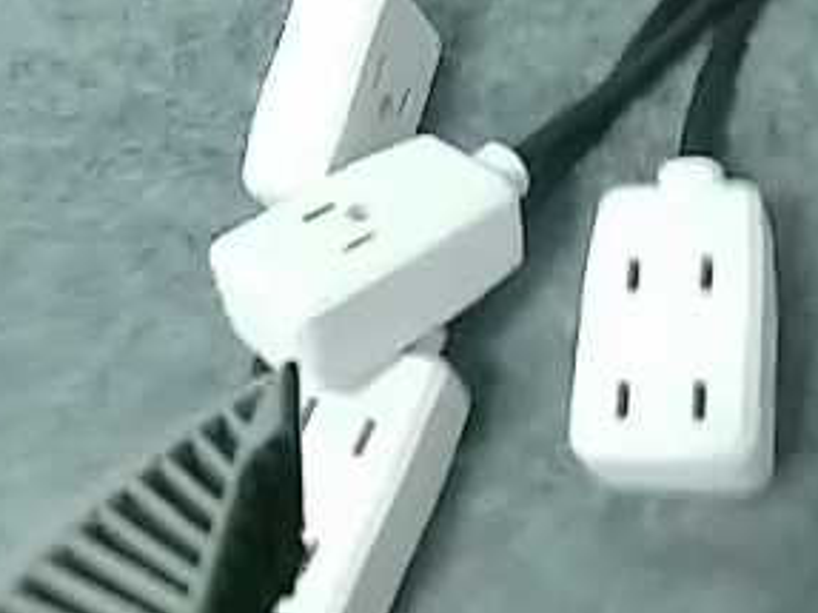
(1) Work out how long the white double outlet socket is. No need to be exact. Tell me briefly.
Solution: Maybe 5 cm.
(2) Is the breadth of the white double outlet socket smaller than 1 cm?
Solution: no
